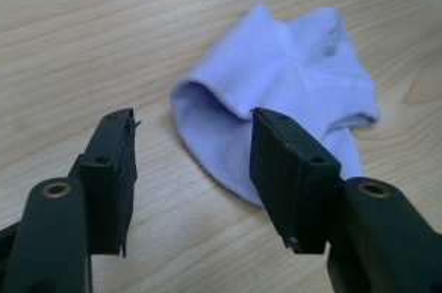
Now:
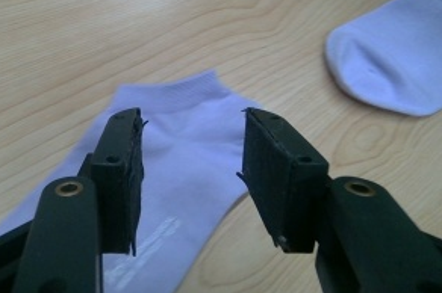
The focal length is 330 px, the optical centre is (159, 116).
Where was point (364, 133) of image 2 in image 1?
out of view
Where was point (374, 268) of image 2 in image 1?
on the gripper
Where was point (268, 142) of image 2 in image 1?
on the gripper
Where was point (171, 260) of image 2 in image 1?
[326, 112]
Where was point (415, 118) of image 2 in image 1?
out of view
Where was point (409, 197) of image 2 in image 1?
out of view
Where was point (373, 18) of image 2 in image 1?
out of view
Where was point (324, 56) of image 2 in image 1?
out of view
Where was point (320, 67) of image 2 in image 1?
out of view
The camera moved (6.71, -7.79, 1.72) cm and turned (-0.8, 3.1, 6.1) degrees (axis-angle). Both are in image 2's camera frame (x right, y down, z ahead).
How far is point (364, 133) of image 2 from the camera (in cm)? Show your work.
Same point in image 1: out of view, so can't triangulate
Depth by eye ≈ 19.5 cm
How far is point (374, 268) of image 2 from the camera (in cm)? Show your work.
Same point in image 1: it moves with the camera, so can't triangulate
Depth by eye ≈ 5.1 cm
